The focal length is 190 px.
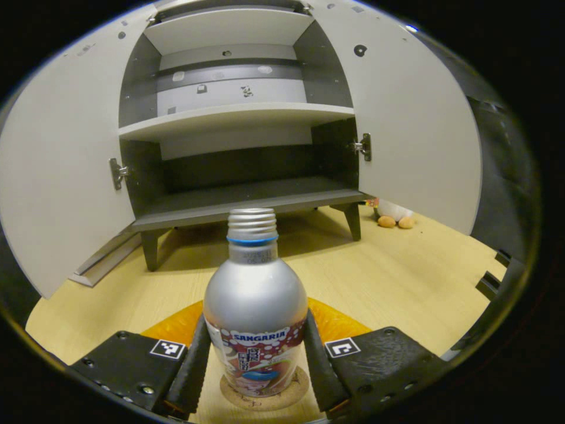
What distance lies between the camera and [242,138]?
0.489 metres

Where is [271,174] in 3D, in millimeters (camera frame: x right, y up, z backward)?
(-30, 126, -541)

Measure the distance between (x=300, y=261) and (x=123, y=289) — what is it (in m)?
0.367

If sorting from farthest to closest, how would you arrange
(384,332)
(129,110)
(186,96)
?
(186,96) → (129,110) → (384,332)

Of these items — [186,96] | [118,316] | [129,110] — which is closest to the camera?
[118,316]

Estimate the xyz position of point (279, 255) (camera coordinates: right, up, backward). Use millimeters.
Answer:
(-5, -99, -370)

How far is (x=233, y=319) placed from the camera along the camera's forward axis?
0.074 meters

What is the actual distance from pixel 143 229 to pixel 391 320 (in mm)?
418

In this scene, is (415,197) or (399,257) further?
(399,257)

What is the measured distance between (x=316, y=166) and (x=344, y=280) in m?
0.376

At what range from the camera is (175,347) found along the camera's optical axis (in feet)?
0.183

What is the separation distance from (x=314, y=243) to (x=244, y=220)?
13.11 inches

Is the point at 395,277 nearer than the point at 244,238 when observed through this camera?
No

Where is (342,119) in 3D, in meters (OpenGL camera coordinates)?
(0.138, 0.228, -0.353)

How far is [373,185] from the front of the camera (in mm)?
309

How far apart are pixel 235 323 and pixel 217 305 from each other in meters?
0.014

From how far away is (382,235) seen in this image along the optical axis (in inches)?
16.08

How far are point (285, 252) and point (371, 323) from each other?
0.234 meters

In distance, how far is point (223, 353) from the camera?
78 millimetres

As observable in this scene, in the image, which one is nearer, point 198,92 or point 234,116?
point 234,116

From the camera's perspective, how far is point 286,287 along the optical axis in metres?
0.088

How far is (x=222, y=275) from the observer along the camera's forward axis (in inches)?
3.53

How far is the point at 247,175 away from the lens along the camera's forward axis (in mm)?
526
